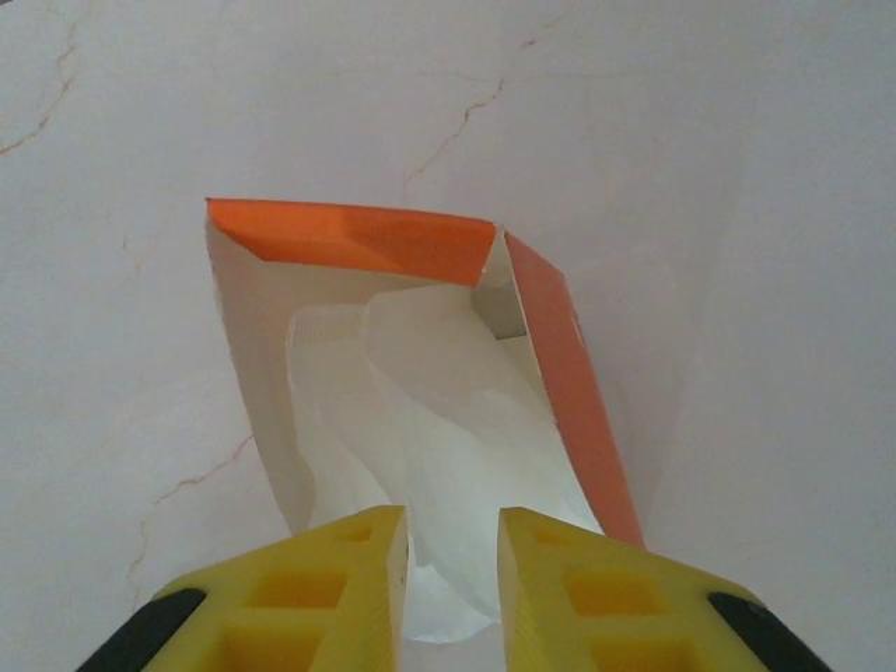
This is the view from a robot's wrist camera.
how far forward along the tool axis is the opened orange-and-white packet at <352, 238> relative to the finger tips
0.020 m or so.
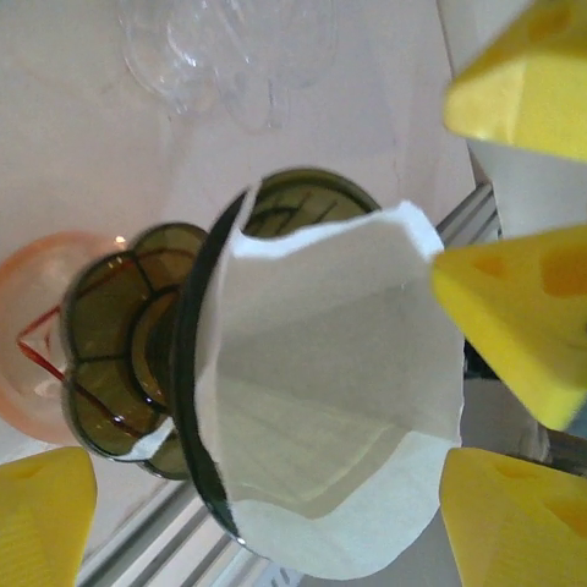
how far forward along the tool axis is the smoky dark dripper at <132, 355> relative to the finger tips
0.076 m or so.
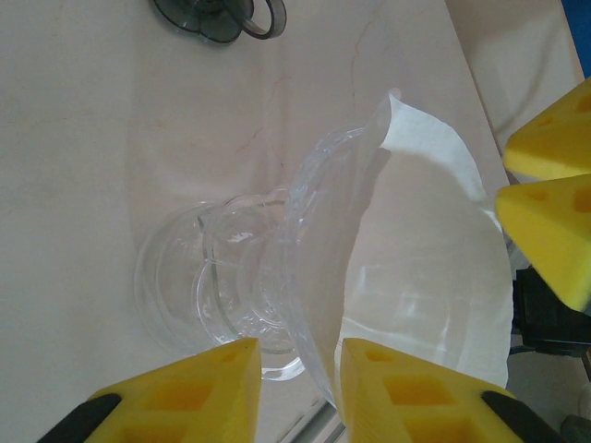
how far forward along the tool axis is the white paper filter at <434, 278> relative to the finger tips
0.060 m or so.
